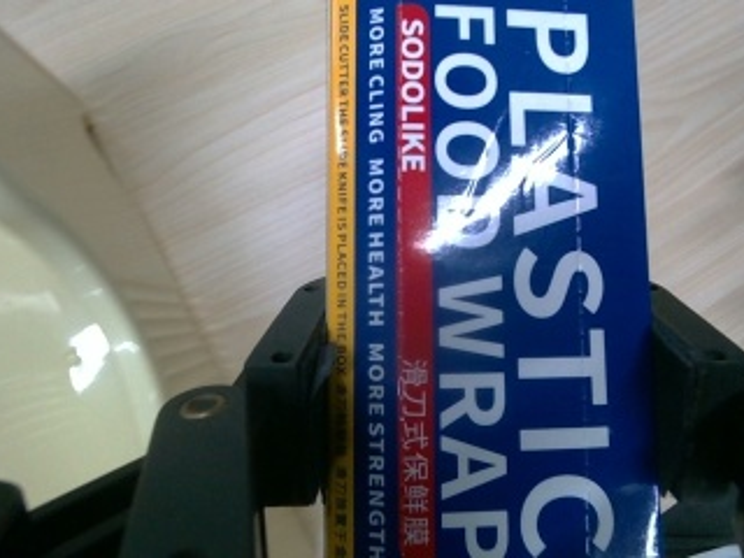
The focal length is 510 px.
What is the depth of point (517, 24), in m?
0.09
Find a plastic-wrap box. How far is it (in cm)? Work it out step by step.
Location: (491, 287)
Edges: (328, 279), (647, 279)
Apparent size = 647 - 328 = 319 px
Physical size: about 5.2 cm
Depth = focal length * physical size / apparent size = 510 * 5.2 / 319 = 8.3 cm
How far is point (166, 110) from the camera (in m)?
0.30
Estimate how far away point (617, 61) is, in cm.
8.8
